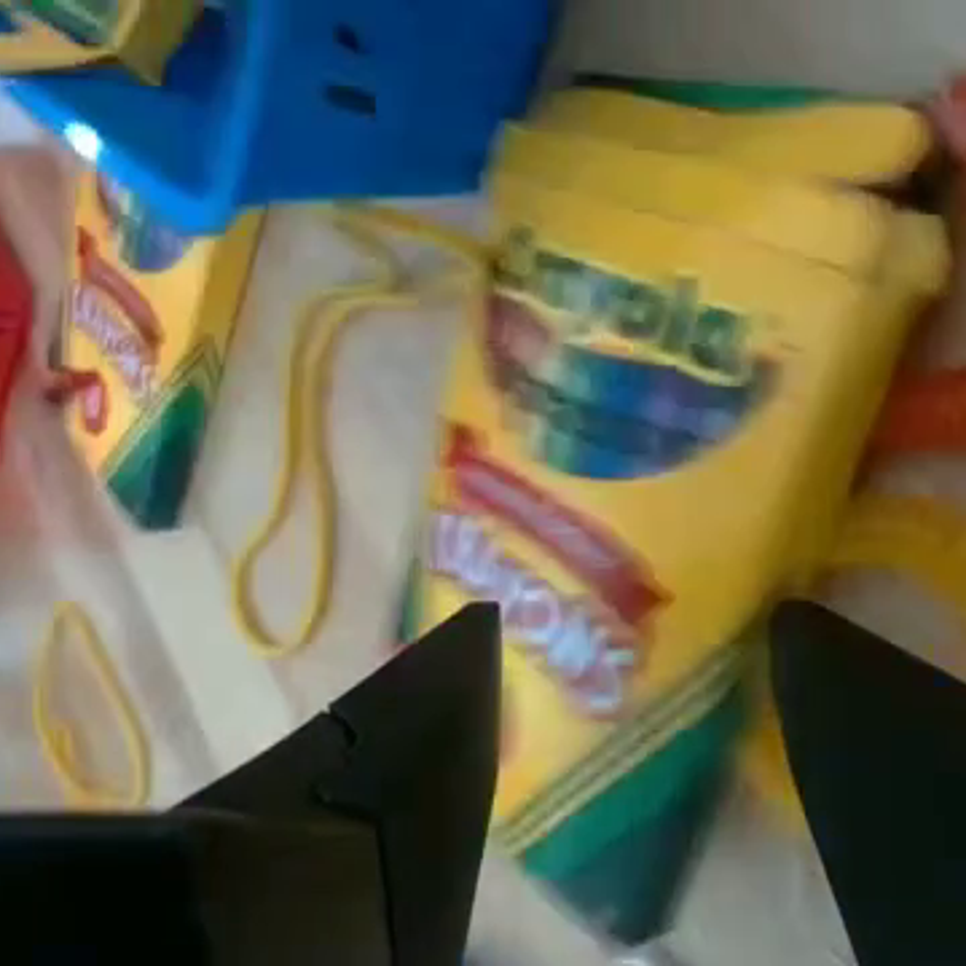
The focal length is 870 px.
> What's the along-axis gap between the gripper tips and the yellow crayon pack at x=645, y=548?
Still 0.6 cm.
